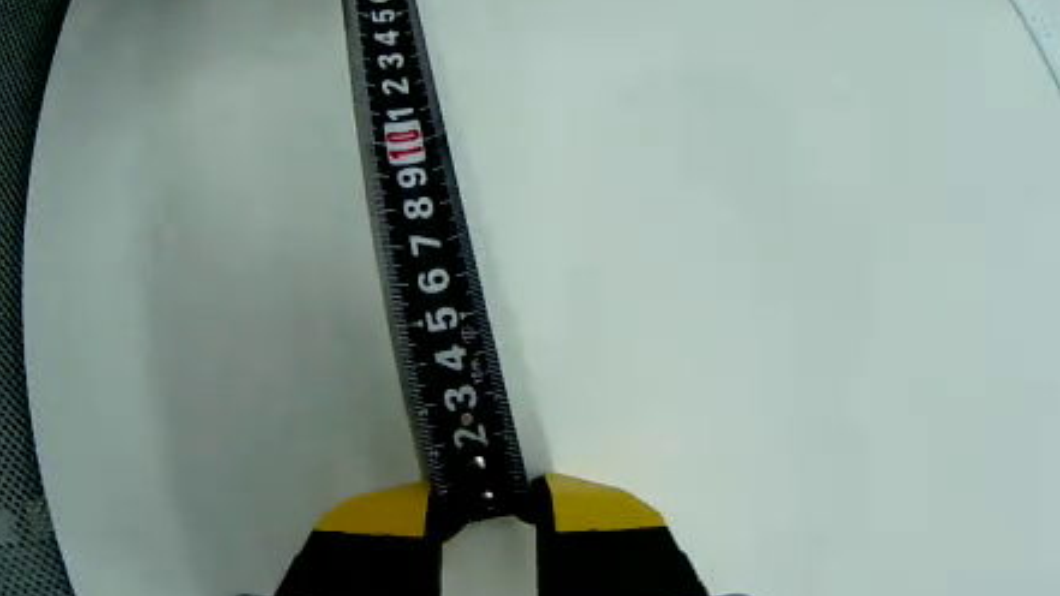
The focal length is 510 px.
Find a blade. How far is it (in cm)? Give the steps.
Position in the image: (421, 248)
Edge pixels: (376, 237), (466, 219)
Span in the image = √((466 − 376)² + (237 − 219)²) = 92 px
True span ≈ 2.3 cm
Distance from the camera = focal length × true span / span in the image = 510 × 2.3 / 92 = 12.8 cm
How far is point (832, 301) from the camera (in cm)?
13.4
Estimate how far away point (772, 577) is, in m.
0.113
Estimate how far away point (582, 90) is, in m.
0.154
